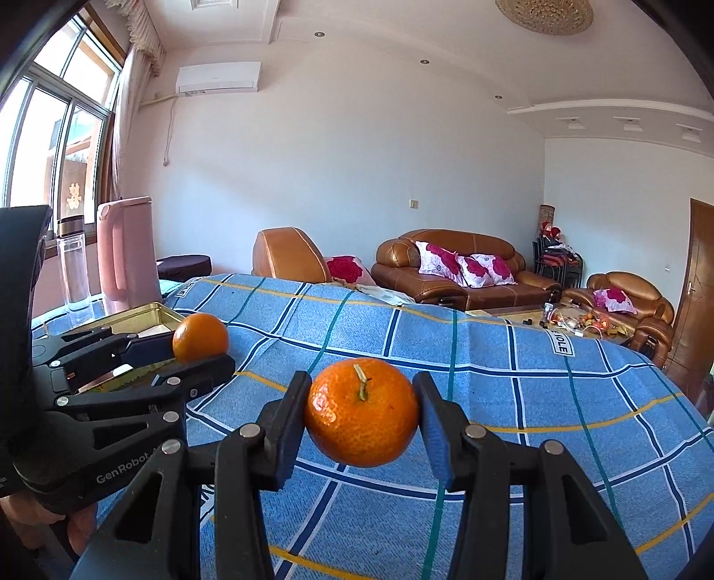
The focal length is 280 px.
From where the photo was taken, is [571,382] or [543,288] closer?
[571,382]

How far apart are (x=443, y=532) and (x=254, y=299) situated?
388 mm

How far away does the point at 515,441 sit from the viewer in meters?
0.203

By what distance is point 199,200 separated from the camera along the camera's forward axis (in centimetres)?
201.6

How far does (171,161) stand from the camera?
69.53 inches

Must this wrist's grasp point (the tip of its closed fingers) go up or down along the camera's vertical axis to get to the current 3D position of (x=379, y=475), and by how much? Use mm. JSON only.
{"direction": "down", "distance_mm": 90}

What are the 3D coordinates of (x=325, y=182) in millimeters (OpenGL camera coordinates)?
(-325, 1180, -2394)

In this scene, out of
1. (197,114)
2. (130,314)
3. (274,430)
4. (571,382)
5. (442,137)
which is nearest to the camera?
(274,430)

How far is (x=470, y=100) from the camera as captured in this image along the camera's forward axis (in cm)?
253.8

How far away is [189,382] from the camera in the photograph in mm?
116

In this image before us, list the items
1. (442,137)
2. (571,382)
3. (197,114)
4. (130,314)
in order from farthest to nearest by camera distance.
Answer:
(442,137) → (197,114) → (130,314) → (571,382)

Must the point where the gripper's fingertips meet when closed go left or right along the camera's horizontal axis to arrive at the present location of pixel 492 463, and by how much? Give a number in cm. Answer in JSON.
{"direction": "right", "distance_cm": 3.4}

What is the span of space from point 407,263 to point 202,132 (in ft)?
7.501

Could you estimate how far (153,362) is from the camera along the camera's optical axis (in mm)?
138

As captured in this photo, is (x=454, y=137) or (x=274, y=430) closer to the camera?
(x=274, y=430)

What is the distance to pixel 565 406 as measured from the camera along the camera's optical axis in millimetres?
223

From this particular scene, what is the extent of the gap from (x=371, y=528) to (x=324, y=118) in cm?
282.0

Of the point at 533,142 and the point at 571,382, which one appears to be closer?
the point at 571,382

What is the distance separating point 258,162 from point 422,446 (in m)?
2.562

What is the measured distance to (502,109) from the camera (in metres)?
2.725

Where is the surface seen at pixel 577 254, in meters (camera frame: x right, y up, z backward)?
(3.077, 0.743, -2.937)

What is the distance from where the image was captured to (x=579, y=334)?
1241mm

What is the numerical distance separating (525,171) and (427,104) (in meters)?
1.912

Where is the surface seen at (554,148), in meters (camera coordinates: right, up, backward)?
(3.131, 2.571, -3.034)

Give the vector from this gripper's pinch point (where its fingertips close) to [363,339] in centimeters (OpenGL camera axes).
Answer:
(0.3, -0.3, -20.4)

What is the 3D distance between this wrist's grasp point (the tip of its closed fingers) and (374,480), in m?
0.102
